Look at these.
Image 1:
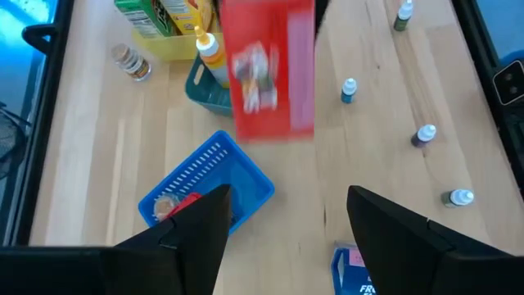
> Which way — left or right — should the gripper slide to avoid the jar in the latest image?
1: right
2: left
1: right
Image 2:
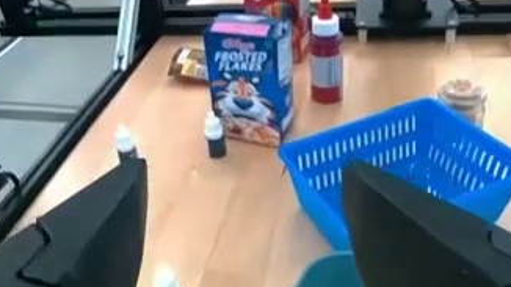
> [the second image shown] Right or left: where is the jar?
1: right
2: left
1: right
